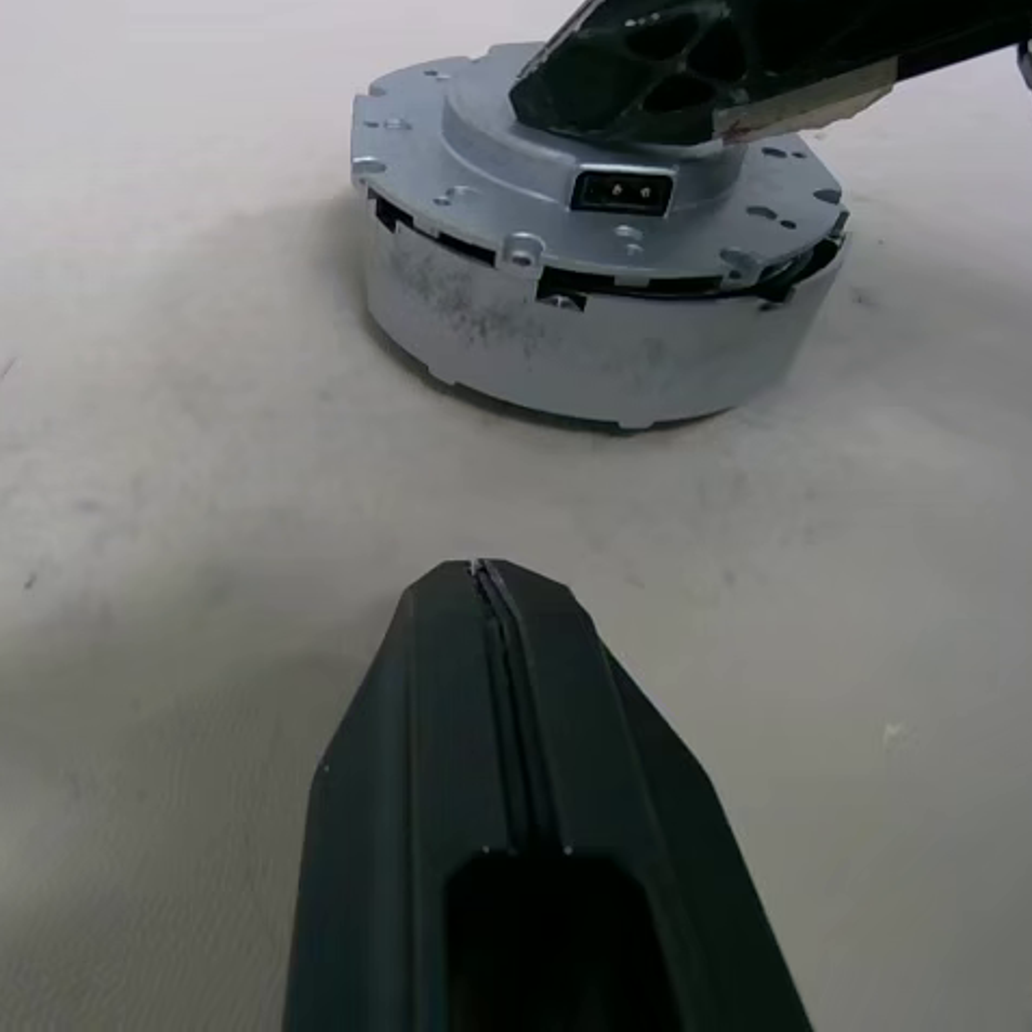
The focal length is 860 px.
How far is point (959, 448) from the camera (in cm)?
16.3
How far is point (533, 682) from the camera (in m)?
0.067
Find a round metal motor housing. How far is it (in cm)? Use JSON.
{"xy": [630, 290], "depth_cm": 13.8}
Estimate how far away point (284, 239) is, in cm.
19.7
